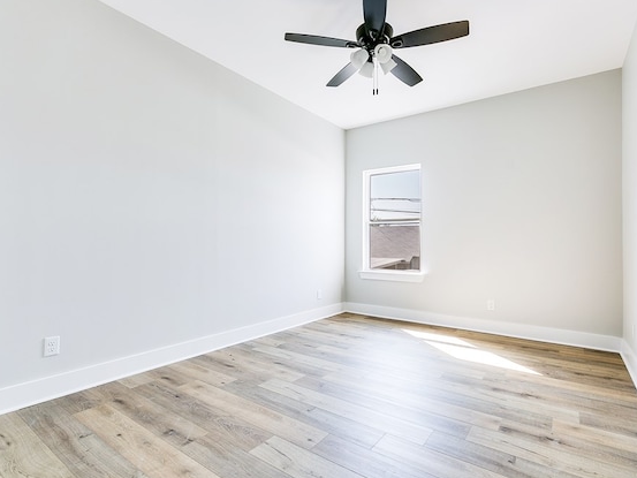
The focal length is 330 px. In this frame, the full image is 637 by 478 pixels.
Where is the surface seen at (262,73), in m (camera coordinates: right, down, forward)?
(-0.56, -1.67, 3.34)

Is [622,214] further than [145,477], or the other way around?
[622,214]

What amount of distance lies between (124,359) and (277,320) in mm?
1575

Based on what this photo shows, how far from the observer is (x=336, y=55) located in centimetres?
292

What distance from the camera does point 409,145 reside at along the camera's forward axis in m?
4.27

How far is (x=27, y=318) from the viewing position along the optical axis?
2.13m

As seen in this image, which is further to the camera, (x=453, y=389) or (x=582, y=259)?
(x=582, y=259)

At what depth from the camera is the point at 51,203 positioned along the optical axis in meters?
2.23

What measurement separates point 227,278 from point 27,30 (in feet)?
7.34

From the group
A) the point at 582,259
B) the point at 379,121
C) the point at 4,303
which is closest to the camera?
the point at 4,303

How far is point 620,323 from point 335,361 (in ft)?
8.86

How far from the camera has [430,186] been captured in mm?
4078

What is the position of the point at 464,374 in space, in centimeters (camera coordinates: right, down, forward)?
(113, 104, 246)

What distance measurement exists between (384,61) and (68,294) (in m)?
2.72

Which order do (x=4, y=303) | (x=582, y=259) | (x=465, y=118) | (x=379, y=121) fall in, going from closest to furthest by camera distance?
(x=4, y=303) → (x=582, y=259) → (x=465, y=118) → (x=379, y=121)

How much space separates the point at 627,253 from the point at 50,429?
434cm

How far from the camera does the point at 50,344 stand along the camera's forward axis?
222cm

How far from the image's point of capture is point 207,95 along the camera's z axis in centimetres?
313

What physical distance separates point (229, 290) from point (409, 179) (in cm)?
275

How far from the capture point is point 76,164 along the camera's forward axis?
7.66 feet

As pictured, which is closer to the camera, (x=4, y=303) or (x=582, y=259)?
(x=4, y=303)

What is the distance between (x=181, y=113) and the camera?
2938mm

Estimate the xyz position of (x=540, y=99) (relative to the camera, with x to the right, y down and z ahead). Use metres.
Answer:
(2.36, -1.47, 3.34)
